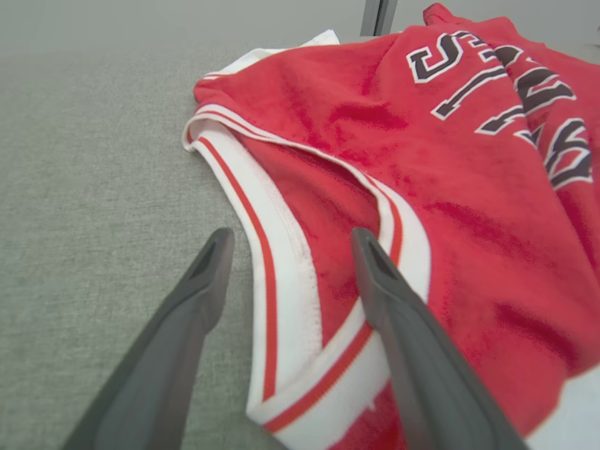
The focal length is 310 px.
Depth estimate for the trimmed neckline at column 289, row 294, please.
a) 115 mm
b) 207 mm
=> a)
Estimate how far the spot at pixel column 299, row 140 lies from the spot at pixel column 400, row 114 in the physical scene.
a) 40 mm
b) 58 mm
c) 28 mm
=> b)
Along the viewing direction, how far away is the spot at pixel column 146, row 230?
a) 137 mm
b) 22 mm
c) 41 mm
d) 75 mm
=> a)
Camera-to-spot at pixel column 265, row 20 range?
a) 169 mm
b) 1030 mm
c) 564 mm
d) 309 mm
=> c)
